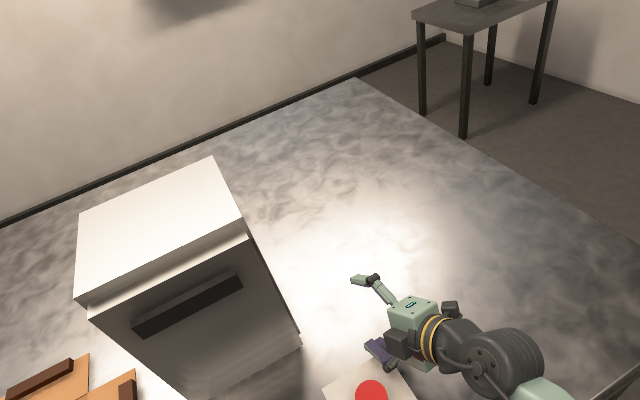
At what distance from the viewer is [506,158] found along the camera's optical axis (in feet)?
7.336

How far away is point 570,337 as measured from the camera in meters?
0.590

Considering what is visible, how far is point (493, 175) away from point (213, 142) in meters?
0.908

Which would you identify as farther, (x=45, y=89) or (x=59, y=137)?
(x=59, y=137)

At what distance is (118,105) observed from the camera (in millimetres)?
2728

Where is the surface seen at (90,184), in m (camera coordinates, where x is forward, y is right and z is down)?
(2.918, -1.829, -0.124)

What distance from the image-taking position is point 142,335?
464mm

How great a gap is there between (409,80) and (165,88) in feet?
6.625

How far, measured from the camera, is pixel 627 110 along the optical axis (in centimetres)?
232.4

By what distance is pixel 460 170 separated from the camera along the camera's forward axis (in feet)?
3.040

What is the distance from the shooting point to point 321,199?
0.957 metres

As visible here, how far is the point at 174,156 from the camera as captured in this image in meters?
1.282

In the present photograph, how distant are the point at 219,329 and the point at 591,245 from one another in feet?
2.279

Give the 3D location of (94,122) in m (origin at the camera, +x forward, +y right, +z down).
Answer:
(2.720, -1.674, -0.575)

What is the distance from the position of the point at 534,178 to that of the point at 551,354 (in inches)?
69.06

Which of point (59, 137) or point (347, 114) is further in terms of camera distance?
point (59, 137)

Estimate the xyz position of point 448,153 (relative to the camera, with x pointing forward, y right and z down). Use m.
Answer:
(0.985, 0.345, -0.125)

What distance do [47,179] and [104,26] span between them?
1240mm

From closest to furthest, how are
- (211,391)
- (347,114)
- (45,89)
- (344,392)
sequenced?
1. (344,392)
2. (211,391)
3. (347,114)
4. (45,89)

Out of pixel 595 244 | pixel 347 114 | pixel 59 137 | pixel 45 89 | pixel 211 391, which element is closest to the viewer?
pixel 211 391

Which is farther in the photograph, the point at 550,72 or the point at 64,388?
the point at 550,72

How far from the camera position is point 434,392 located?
57.3 centimetres

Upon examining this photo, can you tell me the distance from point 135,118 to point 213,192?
2.695 m
